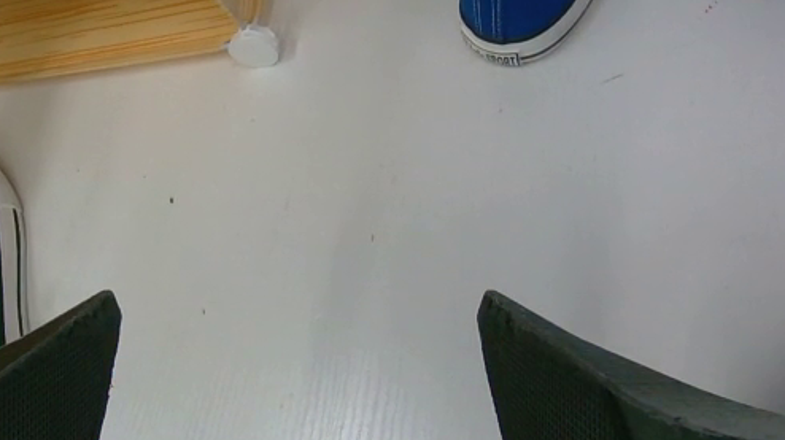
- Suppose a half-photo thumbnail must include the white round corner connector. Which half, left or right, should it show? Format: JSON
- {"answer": "left"}
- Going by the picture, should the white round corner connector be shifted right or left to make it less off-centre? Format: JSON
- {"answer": "right"}
